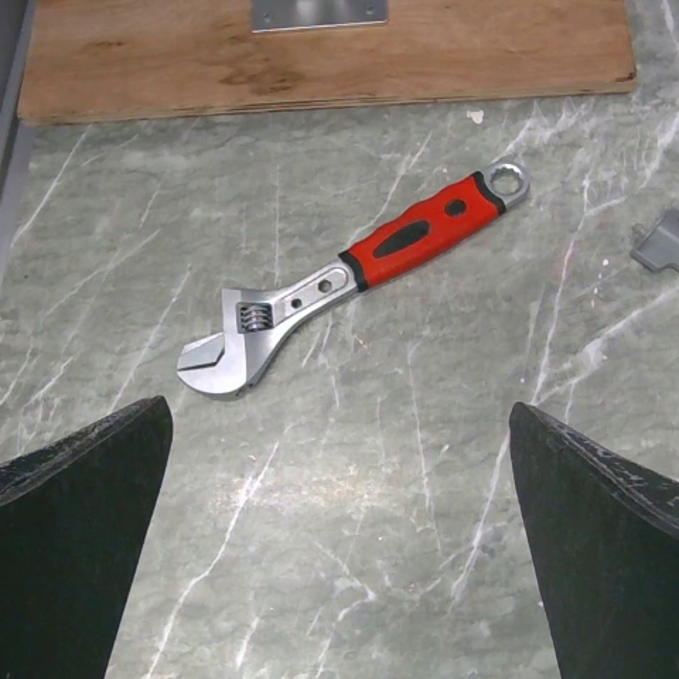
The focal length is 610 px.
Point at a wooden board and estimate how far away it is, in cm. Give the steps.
Position in the image: (132, 60)
Endpoints: (28, 61), (634, 61)
Size in pixels = 634 - 28 = 606 px
Actual size ≈ 43.8 cm
Depth = focal length · actual size / size in pixels = 610 · 43.8 / 606 = 44.1 cm
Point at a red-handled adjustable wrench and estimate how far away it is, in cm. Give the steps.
Position in the image: (224, 361)
Endpoints: (180, 377), (485, 167)
Size in pixels = √((485 - 180)² + (377 - 167)²) = 370 px
Actual size ≈ 23.6 cm
Depth = focal length · actual size / size in pixels = 610 · 23.6 / 370 = 38.9 cm
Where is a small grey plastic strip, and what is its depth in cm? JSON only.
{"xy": [678, 246], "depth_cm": 37.9}
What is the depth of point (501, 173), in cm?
40.6
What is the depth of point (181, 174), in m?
0.429
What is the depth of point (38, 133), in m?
0.449
